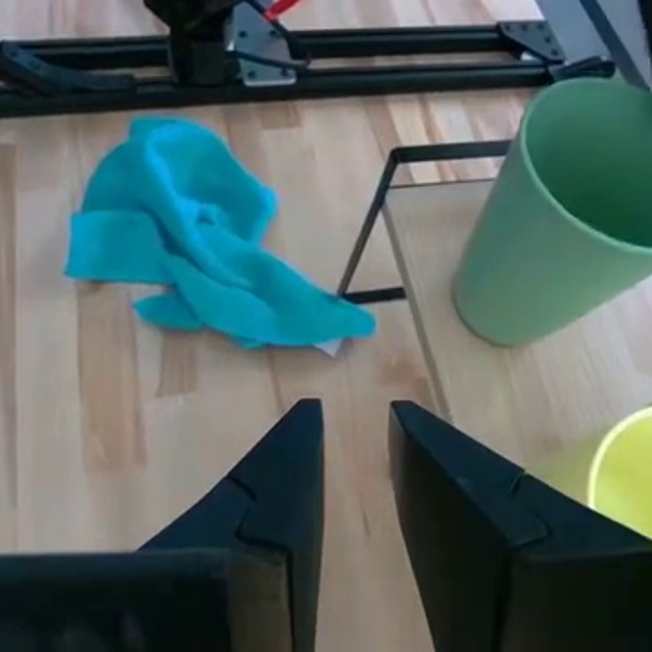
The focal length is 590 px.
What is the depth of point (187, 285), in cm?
44.1
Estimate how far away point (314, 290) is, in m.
0.464
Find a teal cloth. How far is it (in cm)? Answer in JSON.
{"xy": [210, 238], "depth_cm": 45.5}
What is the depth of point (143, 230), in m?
0.460
